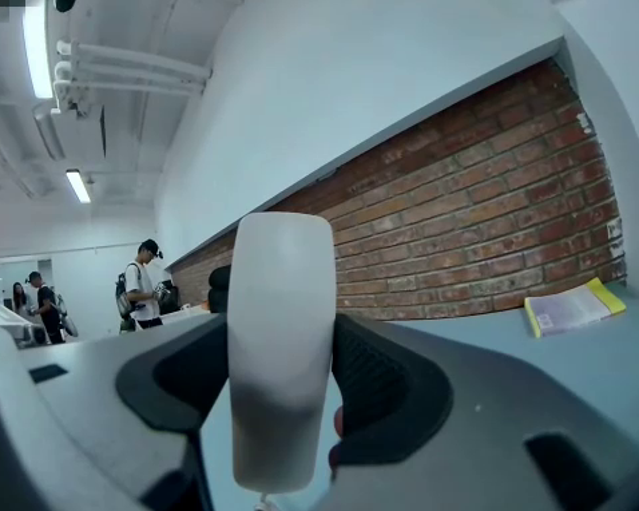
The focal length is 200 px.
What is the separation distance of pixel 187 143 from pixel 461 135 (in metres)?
2.316

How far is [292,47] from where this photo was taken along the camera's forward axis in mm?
641

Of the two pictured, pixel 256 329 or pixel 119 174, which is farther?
pixel 119 174

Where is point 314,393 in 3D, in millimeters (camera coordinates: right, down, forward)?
(0, 70, 95)

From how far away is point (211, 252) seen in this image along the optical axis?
75.56 inches

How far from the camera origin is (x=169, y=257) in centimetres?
293.6

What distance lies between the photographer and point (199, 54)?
3.571 feet

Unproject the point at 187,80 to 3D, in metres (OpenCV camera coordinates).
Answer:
(-1.105, -1.483, 1.107)

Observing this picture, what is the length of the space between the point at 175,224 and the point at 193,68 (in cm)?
196.2

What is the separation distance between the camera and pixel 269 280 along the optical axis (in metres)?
0.089

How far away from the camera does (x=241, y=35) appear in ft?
2.695

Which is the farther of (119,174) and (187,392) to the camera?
(119,174)

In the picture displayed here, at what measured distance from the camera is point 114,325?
2777 mm

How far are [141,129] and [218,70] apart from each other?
1604 millimetres

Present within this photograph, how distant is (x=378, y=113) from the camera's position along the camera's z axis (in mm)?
543

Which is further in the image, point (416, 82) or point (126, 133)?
point (126, 133)

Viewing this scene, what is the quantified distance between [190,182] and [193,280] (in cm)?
152.1

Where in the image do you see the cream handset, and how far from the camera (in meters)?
[281, 339], 0.088 meters
